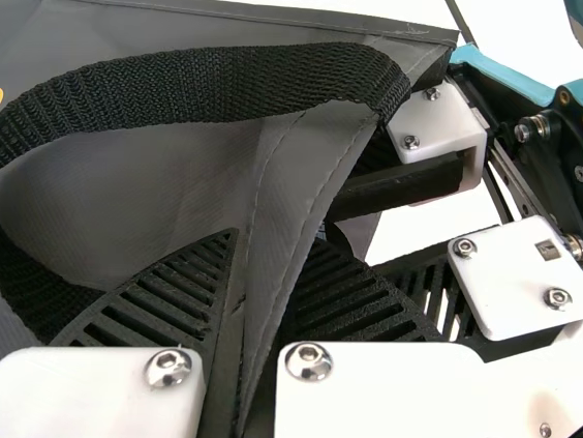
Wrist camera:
Of the two, the surface at (439, 3) and the surface at (410, 227), which is closest to the camera? -> The surface at (410, 227).
Tell me the distance between the surface at (410, 227) and the surface at (542, 25). Give it in inches. -> Approximately 15.7 in.
Is the surface at (482, 220) out past 9.8 in from the camera? -> Yes.
How far away does the surface at (544, 17) sit from the point where this was shot, in inches? -> Approximately 22.5 in.
Is it more than 40 in from the camera to the surface at (542, 25)? -> No.
From the camera, how far is the surface at (568, 63), in inches? -> Approximately 22.3 in.
Give the 3D distance separating the surface at (544, 17) and the surface at (482, 220). Give it in inches. -> Approximately 13.8 in.
How far off is the surface at (422, 210) from whoever took this picture, in inches? -> Approximately 17.0 in.
